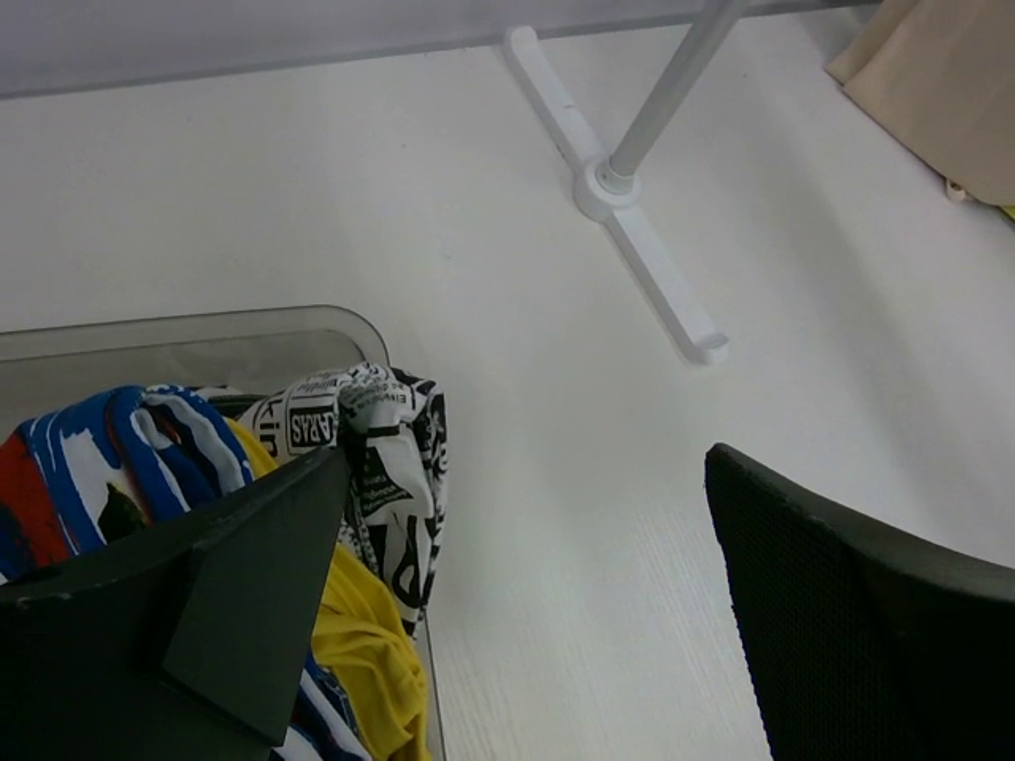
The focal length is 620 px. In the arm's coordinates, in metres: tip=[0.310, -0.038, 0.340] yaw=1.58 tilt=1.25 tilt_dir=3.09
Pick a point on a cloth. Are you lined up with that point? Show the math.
Cloth: pixel (360, 642)
Going straight down, the gripper lands at: (448, 571)
Error right in the image ≈ -0.048 m
Error up in the image ≈ -0.045 m
Image right, in the arm's axes = (cos(yaw), sin(yaw)) = (cos(1.58), sin(1.58)) = (-0.009, 1.000)
Image up, in the arm's axes = (-sin(yaw), cos(yaw)) = (-1.000, -0.009)
Move = error right × image right + error up × image up = -0.048 × (-0.009, 1.000) + (-0.045) × (-1.000, -0.009) = (0.045, -0.048) m
Target = tip + move = (0.310, -0.038) + (0.045, -0.048) = (0.355, -0.086) m
Distance to move = √(0.045² + (-0.048)²) = 0.066 m
Lined up (within 0.02 m)? 0.066 ≥ 0.02, so no
